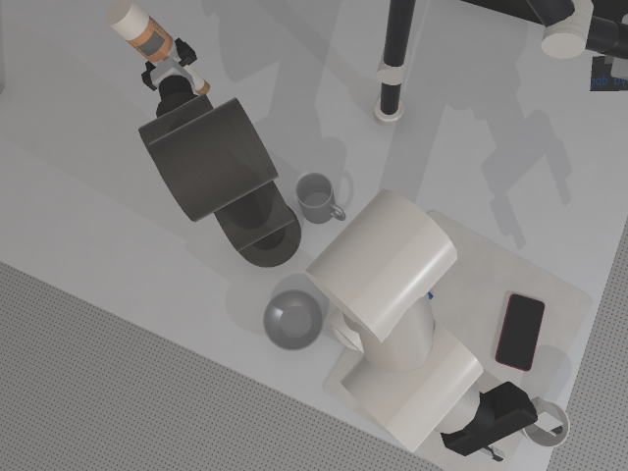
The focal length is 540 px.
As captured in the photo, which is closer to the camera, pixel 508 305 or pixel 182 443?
pixel 508 305

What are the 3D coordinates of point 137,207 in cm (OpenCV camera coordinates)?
(-39.6, -6.3, 122.0)

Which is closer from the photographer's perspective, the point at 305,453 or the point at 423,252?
the point at 423,252

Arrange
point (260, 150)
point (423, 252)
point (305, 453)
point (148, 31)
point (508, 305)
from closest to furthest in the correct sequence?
point (423, 252) < point (260, 150) < point (148, 31) < point (508, 305) < point (305, 453)

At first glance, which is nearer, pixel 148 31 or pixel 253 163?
pixel 253 163

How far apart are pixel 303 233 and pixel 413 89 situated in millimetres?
415

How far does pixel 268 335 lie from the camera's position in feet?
3.539

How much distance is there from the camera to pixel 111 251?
1198 millimetres

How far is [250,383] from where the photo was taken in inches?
69.74

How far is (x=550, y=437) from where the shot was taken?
3.142ft

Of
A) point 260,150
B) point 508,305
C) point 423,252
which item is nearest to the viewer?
point 423,252

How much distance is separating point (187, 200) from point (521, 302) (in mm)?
740

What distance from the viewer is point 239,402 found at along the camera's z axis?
1758mm

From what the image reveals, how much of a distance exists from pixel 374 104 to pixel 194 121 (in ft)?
2.092

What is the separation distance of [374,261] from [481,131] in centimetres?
85.0

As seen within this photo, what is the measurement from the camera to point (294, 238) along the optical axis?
1.131 m

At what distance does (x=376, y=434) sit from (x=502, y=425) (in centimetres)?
50.5

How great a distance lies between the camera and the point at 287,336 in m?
1.110

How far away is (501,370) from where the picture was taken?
3.472 feet

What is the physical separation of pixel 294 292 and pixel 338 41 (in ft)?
2.000

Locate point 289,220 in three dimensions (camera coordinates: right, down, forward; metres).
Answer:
(-0.044, -0.028, 0.986)

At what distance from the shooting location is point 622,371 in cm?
167.9

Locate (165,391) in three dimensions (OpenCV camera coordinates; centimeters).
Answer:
(-49.0, 51.3, 179.0)
